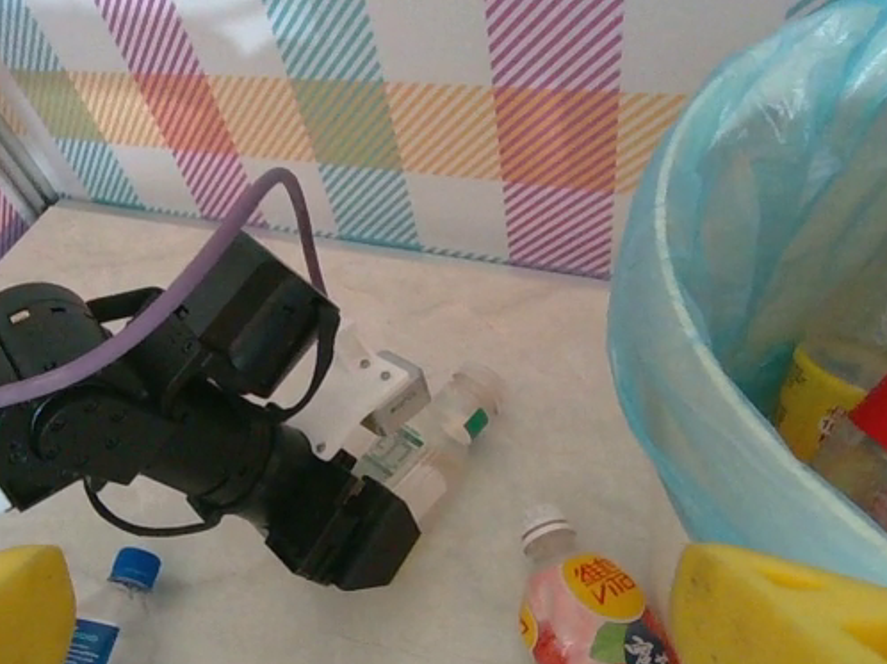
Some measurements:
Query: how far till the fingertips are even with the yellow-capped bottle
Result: Roughly 22.3 cm.
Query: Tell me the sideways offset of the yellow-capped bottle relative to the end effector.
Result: Roughly 23.8 cm to the right.
